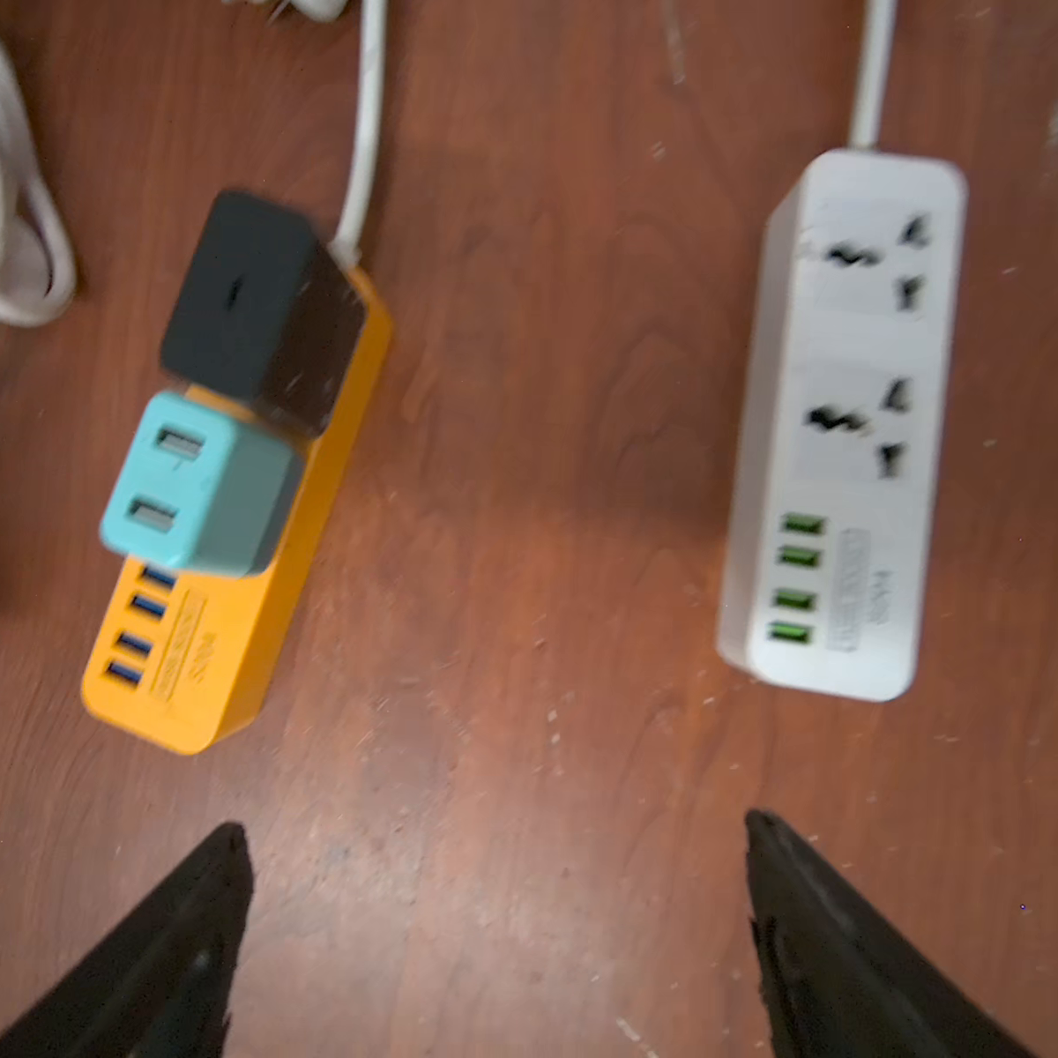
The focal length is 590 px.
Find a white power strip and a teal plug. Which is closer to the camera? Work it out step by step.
White power strip: pixel (834, 494), depth ≈ 18.4 cm
Teal plug: pixel (205, 490), depth ≈ 15.2 cm
Compare the depths: 15.2 < 18.4
Answer: teal plug
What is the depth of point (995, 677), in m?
0.21
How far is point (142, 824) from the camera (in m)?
0.22
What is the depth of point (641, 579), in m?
0.21
